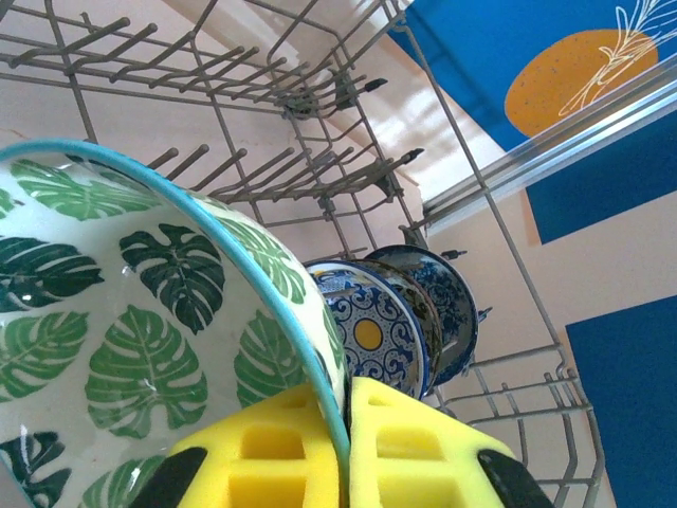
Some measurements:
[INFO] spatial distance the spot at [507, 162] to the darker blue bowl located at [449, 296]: 35.7 cm
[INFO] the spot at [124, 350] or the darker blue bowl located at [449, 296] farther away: The darker blue bowl located at [449, 296]
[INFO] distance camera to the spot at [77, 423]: 13.1 cm
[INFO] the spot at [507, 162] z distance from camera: 58.3 cm
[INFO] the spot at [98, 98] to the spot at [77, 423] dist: 27.6 cm
